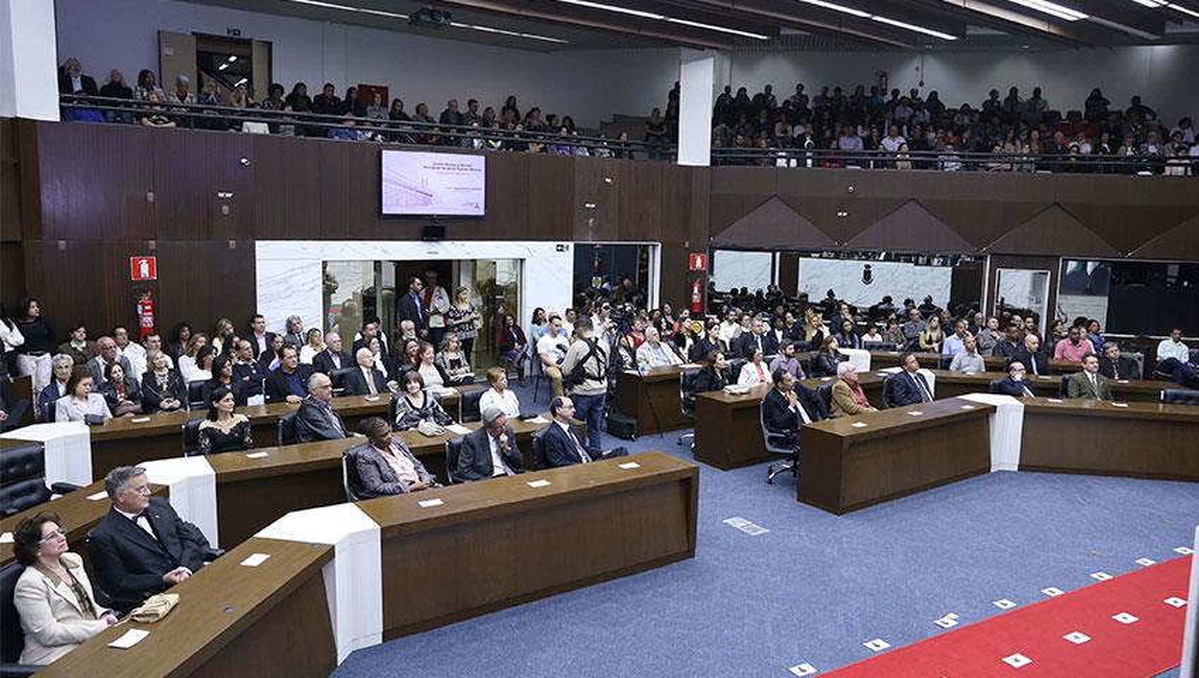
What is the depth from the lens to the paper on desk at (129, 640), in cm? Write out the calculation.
Edge pixels: (108, 645), (149, 631)
True size across the line of sight ≈ 19.5 cm
Apparent size = √((149 − 108)² + (645 − 631)²) = 43 px
Focal length ≈ 940 px
Depth = focal length × true size / apparent size = 940 × 19.5 / 43 = 426.3 cm
